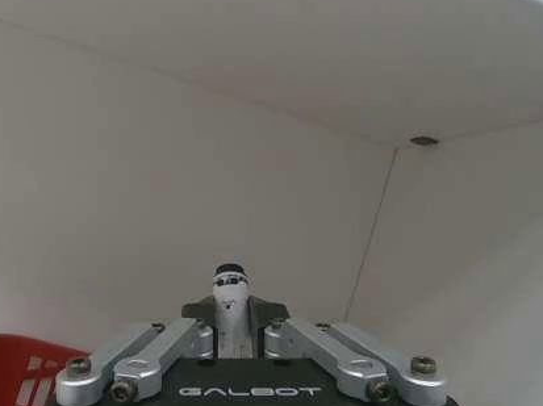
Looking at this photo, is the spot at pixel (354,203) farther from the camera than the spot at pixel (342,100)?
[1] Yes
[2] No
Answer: [1]
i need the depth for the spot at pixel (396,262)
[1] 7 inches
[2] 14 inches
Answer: [2]
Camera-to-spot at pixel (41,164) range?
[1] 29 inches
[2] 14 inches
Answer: [2]
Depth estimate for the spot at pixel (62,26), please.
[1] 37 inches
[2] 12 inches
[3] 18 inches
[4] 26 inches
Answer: [2]
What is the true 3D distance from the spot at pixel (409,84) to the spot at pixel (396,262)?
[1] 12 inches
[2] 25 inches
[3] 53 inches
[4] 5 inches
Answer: [4]
